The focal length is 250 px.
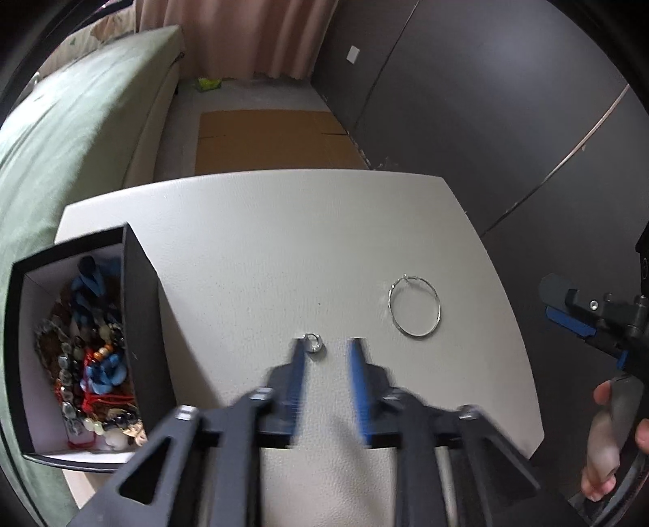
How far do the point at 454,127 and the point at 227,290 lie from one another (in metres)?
0.72

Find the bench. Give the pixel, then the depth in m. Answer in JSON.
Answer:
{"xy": [259, 244], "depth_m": 0.174}

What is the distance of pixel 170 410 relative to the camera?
0.10 metres

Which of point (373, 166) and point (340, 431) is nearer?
point (340, 431)

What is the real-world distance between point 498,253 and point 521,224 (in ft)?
0.33

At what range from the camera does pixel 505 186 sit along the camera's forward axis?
18.09 inches

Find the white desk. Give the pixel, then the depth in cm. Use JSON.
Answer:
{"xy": [284, 244], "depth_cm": 18.0}

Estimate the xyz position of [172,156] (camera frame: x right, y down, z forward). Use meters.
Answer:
(-0.573, -0.469, 0.715)

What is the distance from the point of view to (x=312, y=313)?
16.4 cm

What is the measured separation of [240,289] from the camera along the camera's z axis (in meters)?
0.16

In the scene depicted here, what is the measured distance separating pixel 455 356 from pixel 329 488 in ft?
0.46

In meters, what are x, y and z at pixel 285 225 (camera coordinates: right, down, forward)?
(-0.031, -0.044, 0.187)

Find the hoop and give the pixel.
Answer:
(414, 305)

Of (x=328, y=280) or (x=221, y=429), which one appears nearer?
(x=221, y=429)

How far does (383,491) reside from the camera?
12.1 centimetres

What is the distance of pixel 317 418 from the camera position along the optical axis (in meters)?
0.14

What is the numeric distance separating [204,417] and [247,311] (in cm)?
8.8

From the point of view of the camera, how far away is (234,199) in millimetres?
184

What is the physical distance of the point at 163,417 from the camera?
0.09 meters

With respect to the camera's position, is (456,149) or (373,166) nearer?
(456,149)
